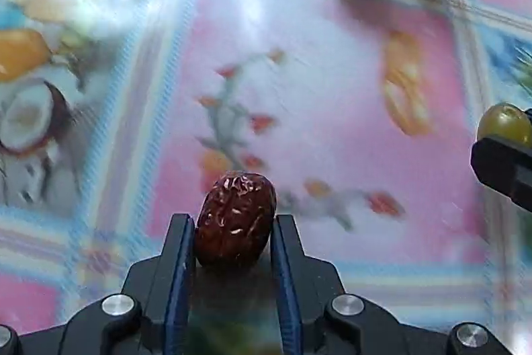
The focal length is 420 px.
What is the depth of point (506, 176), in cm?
11.6
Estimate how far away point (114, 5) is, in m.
0.17
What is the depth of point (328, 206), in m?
0.14
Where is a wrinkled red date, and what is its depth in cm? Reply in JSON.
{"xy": [238, 206], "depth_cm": 11.6}
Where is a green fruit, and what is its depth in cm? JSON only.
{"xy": [504, 121], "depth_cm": 12.6}
